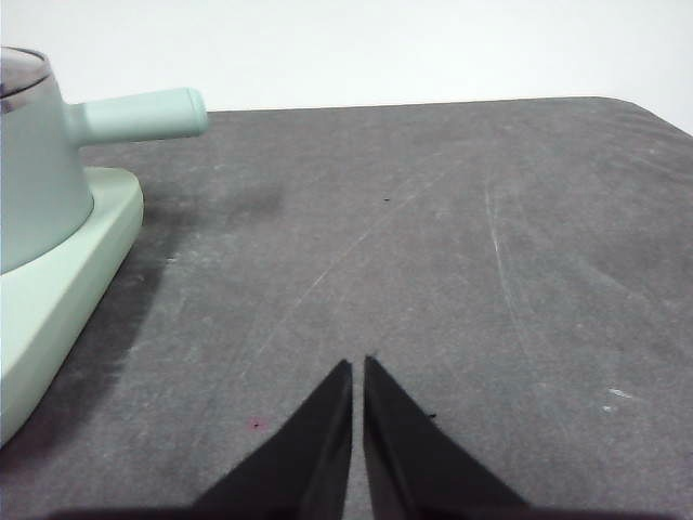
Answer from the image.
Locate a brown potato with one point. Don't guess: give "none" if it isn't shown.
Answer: none
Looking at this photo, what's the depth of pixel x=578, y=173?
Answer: Roughly 50.0 centimeters
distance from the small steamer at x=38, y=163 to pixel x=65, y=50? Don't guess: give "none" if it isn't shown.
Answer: Roughly 47.5 centimeters
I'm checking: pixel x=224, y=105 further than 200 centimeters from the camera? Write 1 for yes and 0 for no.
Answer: 0
